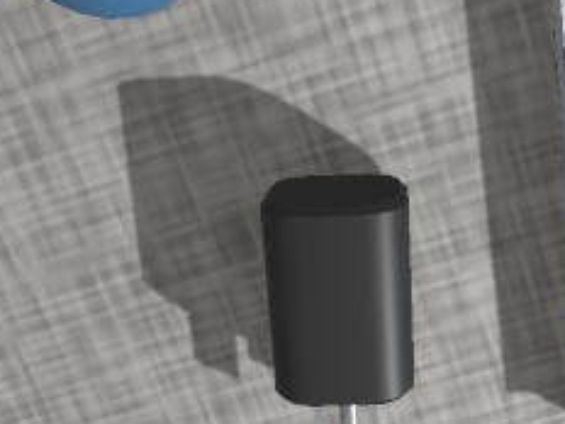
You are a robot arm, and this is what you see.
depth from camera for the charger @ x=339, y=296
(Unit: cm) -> It's roughly 23.7 centimetres from the lens.
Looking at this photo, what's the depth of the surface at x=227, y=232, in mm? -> The depth is 263 millimetres.
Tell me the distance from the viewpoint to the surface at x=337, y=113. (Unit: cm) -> Maybe 25.2 centimetres.
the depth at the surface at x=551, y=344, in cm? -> Estimated at 26.3 centimetres.
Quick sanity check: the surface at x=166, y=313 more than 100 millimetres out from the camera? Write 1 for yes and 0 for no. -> 1
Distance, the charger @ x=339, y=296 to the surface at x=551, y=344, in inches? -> Roughly 2.4 inches.
